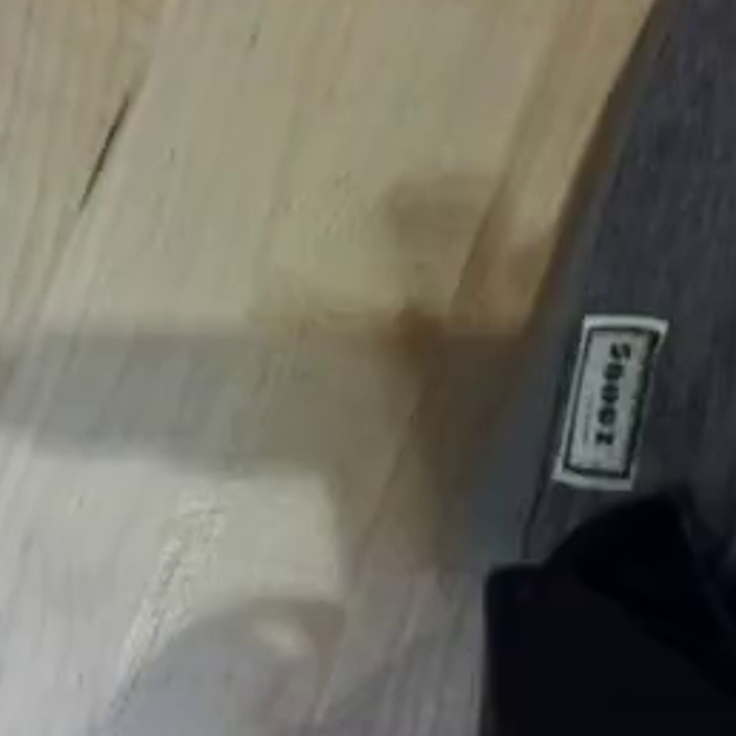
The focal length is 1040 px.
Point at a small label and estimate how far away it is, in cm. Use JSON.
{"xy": [620, 397], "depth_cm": 20.0}
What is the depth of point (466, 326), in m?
0.26
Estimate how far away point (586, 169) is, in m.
0.27
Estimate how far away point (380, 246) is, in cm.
25.9
